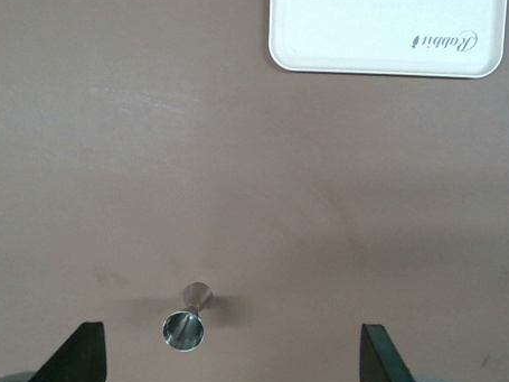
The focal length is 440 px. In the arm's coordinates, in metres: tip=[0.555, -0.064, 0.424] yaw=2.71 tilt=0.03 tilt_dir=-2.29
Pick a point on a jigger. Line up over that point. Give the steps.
Jigger: pixel (182, 329)
Going straight down, the gripper lands at: (249, 214)
Error right in the picture ≈ -0.078 m
Error up in the picture ≈ -0.117 m
Picture right, in the arm's axes = (cos(yaw), sin(yaw)) = (cos(2.71), sin(2.71)) = (-0.908, 0.418)
Picture up, in the arm's axes = (-sin(yaw), cos(yaw)) = (-0.418, -0.908)
Move = error right · picture right + error up · picture up = -0.078 · (-0.908, 0.418) + (-0.117) · (-0.418, -0.908) = (0.120, 0.074) m
Goal = tip + move = (0.555, -0.064) + (0.120, 0.074) = (0.675, 0.010) m
Distance to move = √(0.120² + 0.074²) = 0.141 m
Lined up before moving (within 0.02 m)? 0.141 ≥ 0.02, so no
